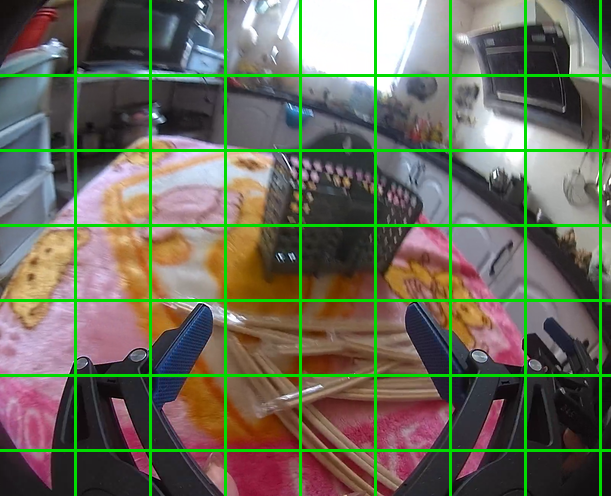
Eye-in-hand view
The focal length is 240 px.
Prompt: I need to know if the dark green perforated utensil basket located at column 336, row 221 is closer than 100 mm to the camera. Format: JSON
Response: {"answer": false}

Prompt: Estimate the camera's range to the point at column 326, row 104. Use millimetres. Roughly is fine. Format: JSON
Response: {"answer_mm": 1674}

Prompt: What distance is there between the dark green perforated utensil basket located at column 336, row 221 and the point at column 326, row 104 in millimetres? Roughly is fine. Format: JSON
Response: {"answer_mm": 1819}

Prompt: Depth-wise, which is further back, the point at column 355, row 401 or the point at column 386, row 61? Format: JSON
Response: {"answer": "point at column 386, row 61"}

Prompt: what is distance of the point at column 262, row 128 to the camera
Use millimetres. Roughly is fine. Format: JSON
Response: {"answer_mm": 1440}

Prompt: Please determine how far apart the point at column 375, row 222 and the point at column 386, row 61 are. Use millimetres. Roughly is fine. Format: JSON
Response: {"answer_mm": 2260}

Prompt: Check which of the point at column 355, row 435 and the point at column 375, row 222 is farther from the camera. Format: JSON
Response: {"answer": "point at column 375, row 222"}

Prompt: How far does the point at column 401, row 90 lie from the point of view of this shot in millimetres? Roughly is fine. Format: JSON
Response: {"answer_mm": 1668}

